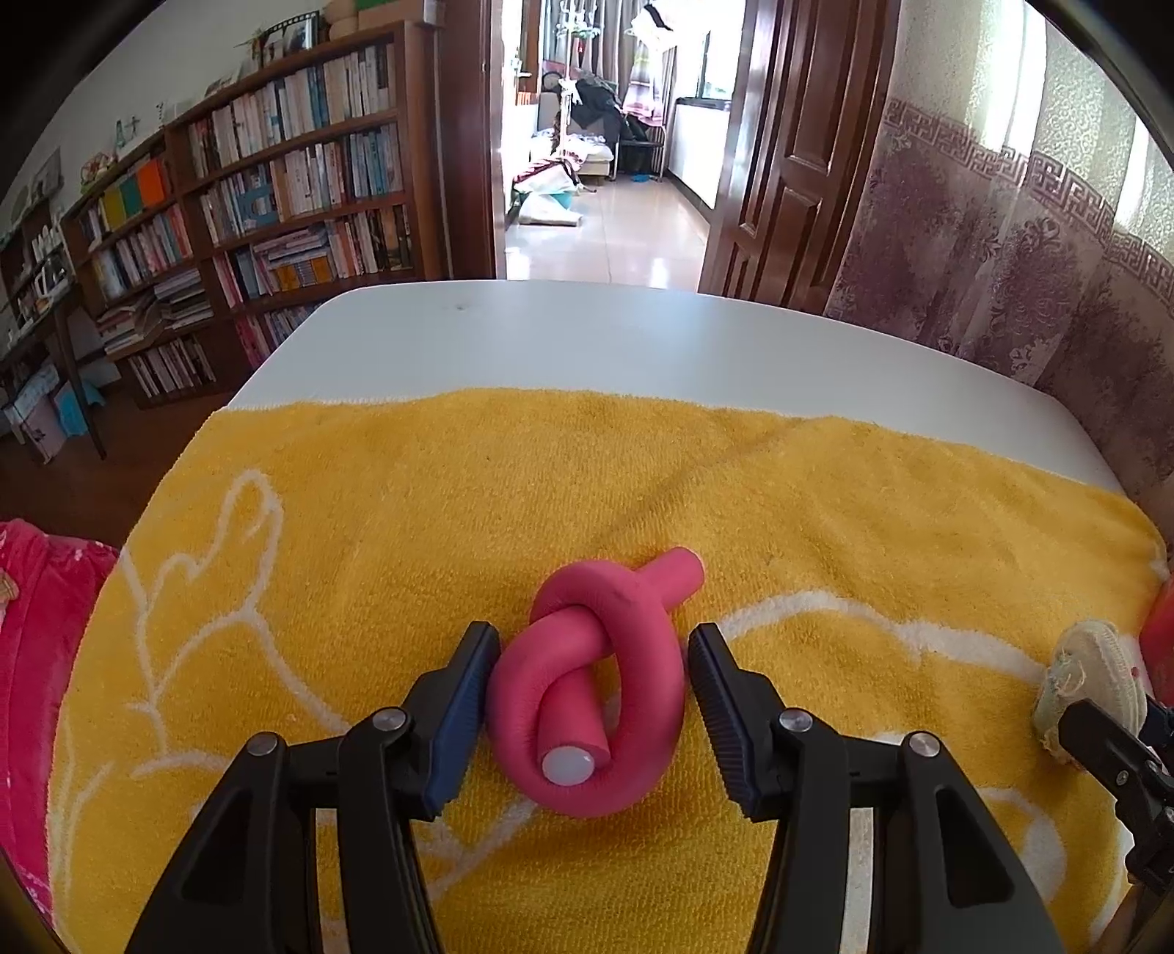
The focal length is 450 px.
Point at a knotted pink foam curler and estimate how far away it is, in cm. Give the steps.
Position in the image: (593, 610)
Edges: (497, 662), (685, 690)
Size in pixels = sqrt((685 - 497)^2 + (690 - 662)^2) = 190 px
Physical size ≈ 4.4 cm
Depth = focal length * physical size / size in pixels = 450 * 4.4 / 190 = 10.4 cm
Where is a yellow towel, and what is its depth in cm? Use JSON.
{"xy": [315, 555], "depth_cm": 13.6}
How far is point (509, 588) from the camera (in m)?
0.135
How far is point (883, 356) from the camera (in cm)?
26.6
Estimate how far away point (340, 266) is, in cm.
103.4
